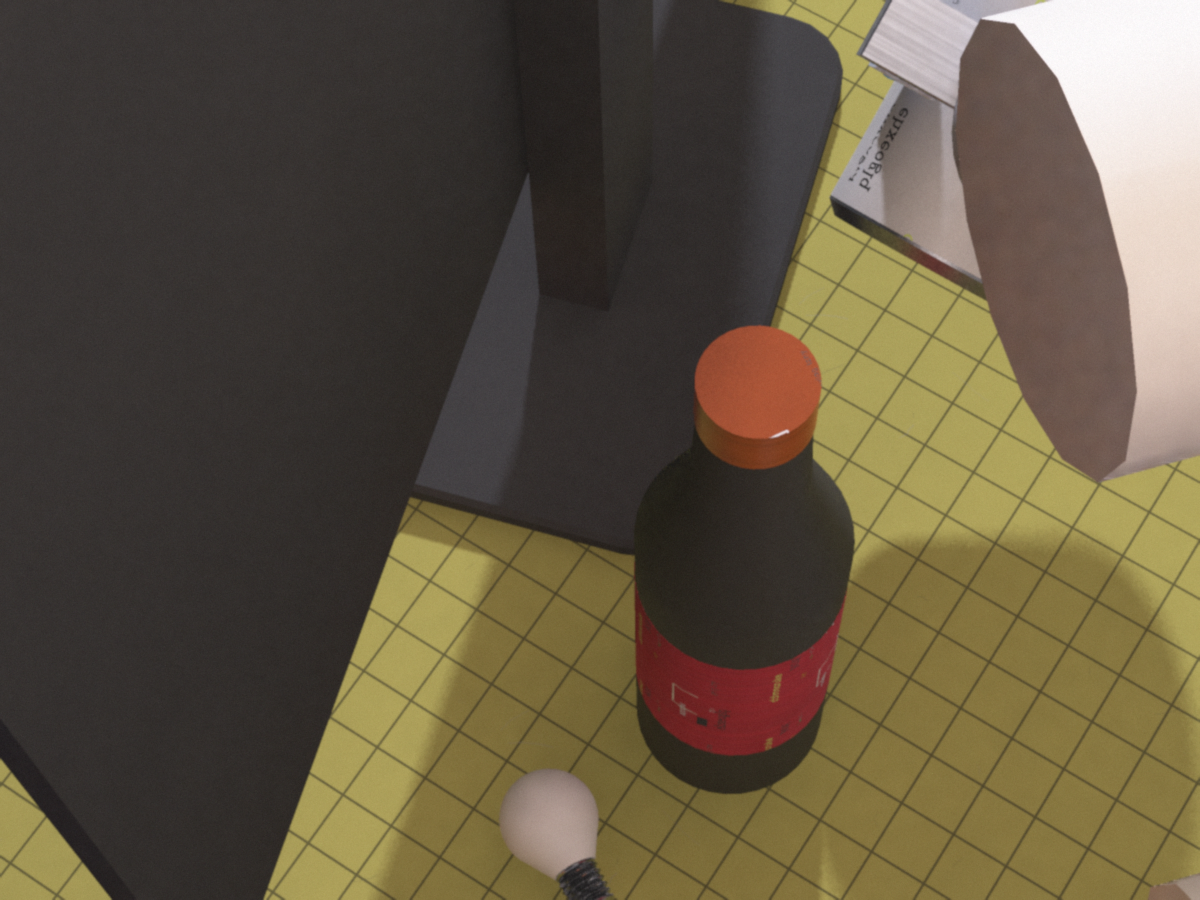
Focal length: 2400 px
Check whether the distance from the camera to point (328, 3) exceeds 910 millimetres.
Nope
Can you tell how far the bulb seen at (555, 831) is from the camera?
About 729 millimetres from the camera.
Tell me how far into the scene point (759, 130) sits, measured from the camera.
Estimated at 857 millimetres.
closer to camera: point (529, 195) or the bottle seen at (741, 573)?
The bottle seen at (741, 573) is closest.
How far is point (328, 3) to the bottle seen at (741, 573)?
~192 millimetres
